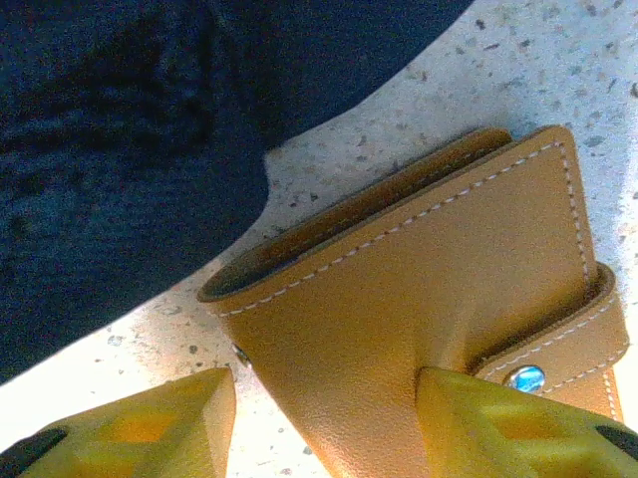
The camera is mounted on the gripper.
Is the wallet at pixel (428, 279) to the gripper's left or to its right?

right

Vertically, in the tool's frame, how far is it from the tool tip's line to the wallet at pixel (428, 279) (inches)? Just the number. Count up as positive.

+1.2

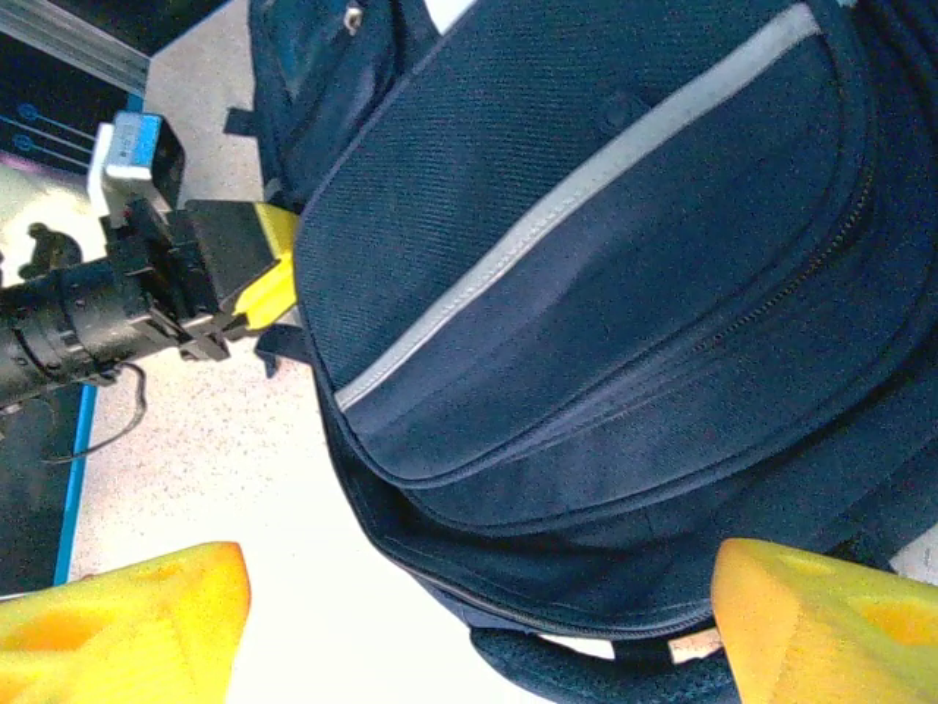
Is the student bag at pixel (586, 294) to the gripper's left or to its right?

right

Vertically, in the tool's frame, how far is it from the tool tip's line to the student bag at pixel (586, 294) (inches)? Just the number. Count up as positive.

+0.5

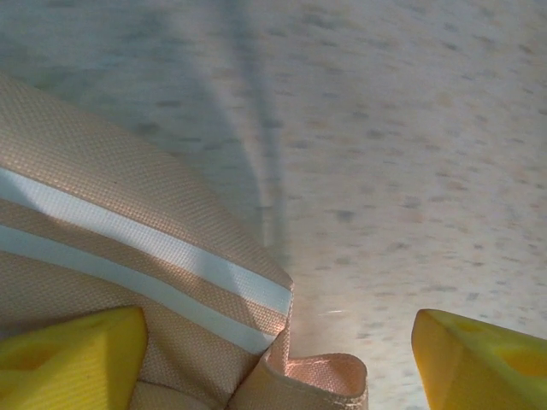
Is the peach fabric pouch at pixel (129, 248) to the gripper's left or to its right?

left

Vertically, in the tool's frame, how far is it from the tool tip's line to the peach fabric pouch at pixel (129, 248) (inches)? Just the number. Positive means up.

+1.0

